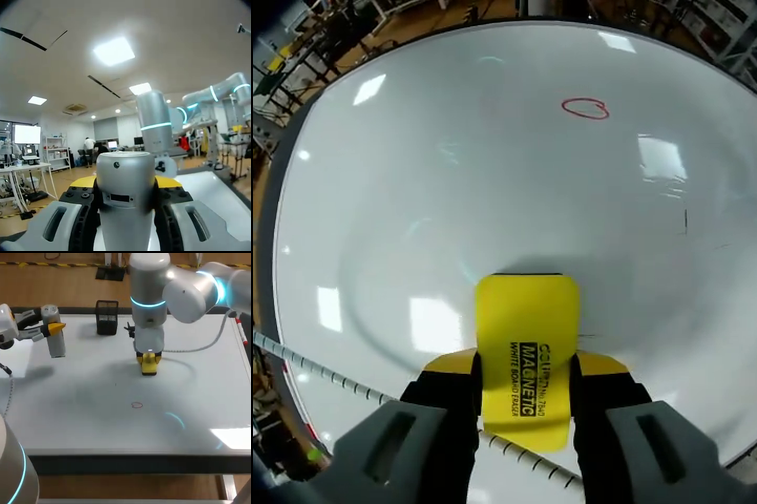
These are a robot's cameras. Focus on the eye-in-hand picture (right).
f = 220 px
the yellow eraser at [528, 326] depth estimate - 91 mm
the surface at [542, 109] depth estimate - 134 mm
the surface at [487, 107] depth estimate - 140 mm
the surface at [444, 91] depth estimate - 149 mm
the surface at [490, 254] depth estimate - 130 mm
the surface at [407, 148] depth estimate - 147 mm
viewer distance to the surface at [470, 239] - 133 mm
